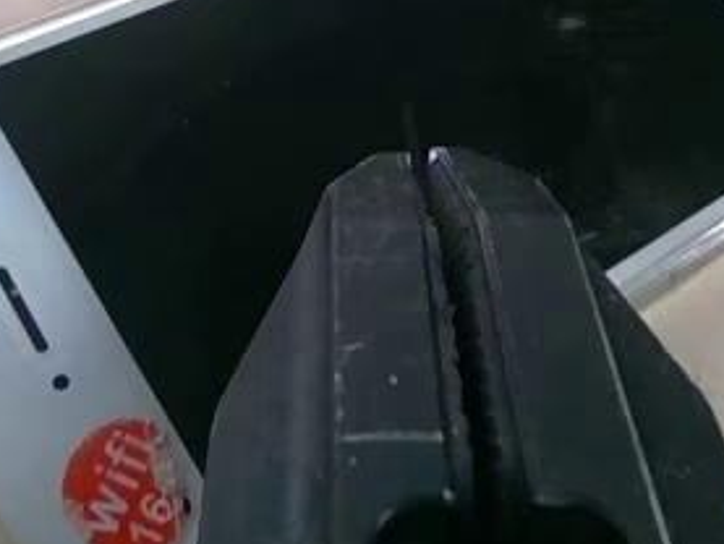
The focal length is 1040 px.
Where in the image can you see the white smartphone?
(362, 79)

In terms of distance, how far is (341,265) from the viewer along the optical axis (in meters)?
0.074

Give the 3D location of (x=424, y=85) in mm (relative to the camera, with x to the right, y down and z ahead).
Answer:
(7, -22, 118)

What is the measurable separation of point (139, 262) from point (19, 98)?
0.024 metres

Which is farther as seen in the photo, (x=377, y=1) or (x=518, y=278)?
(x=377, y=1)

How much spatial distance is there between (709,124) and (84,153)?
0.074m

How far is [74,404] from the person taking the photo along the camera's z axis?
95mm

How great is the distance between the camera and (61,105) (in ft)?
0.356

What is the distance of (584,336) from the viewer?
6.7cm

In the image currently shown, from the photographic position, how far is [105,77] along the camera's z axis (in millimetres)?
111

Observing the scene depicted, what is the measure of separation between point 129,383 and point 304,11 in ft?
0.162

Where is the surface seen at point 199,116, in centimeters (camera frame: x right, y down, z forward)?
(-1.8, -1.7, 11.1)

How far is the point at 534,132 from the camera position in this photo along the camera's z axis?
0.119m

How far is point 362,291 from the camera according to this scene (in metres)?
0.071

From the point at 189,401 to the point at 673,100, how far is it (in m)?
0.069

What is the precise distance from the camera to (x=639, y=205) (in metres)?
0.118

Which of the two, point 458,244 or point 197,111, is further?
point 197,111
